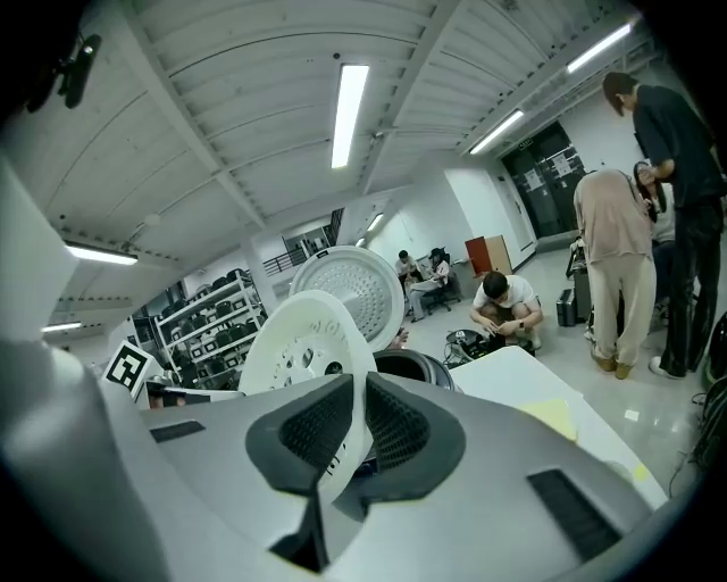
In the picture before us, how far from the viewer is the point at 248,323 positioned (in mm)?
2449

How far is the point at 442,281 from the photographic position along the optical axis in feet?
9.492

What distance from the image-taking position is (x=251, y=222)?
2.757m

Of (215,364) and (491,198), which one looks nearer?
(215,364)

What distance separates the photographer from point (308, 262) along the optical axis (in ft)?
1.277

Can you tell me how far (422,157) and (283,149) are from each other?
2.590 m

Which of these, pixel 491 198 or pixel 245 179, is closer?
pixel 245 179

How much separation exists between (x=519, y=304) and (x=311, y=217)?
3.368m

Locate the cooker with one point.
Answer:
(410, 367)

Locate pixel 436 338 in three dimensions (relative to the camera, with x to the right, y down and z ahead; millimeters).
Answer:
(1024, 682, 2146)

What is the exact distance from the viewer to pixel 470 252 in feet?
8.910

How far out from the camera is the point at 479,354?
4.443 feet

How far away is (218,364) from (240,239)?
2262mm

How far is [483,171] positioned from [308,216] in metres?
3.817

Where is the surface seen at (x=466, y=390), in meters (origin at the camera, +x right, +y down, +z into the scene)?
(0.291, 0.283, 0.386)

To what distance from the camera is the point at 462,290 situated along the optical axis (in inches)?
111.30

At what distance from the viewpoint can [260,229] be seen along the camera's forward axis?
2826 mm

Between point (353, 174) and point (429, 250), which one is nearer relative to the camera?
point (353, 174)
